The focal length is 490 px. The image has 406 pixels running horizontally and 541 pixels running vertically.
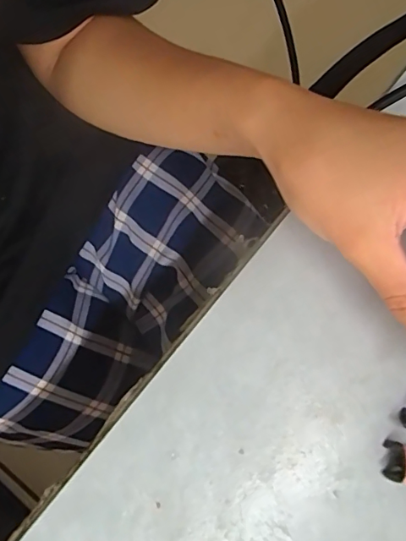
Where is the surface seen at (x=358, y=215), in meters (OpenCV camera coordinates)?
(0.061, -0.022, 0.196)

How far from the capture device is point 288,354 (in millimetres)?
224

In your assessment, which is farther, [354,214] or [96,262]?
[96,262]

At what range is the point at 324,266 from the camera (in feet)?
0.763

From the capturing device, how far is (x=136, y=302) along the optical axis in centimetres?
36.8

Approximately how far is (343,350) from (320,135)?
9.5 centimetres

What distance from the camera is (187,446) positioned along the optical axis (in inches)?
8.40

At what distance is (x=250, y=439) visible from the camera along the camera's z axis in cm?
21.6

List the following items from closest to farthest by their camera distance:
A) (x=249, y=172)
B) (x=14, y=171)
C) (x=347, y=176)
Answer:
(x=347, y=176) → (x=14, y=171) → (x=249, y=172)

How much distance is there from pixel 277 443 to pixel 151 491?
2.25 inches

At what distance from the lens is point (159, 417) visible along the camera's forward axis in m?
0.215

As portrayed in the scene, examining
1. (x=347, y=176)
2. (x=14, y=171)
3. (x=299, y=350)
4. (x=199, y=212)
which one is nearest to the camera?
(x=347, y=176)

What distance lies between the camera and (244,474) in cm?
21.3

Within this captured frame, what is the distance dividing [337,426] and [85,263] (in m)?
0.234

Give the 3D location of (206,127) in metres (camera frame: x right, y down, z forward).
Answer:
(0.002, -0.076, 0.255)

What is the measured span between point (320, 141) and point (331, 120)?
0.037 ft

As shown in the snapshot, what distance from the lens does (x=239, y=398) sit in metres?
0.219

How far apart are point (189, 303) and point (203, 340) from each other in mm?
134

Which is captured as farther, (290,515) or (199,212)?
(199,212)

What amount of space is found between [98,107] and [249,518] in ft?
0.880

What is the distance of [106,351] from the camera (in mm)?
381

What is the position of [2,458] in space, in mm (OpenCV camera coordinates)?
(-378, 353, 912)

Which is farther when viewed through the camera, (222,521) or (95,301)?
(95,301)
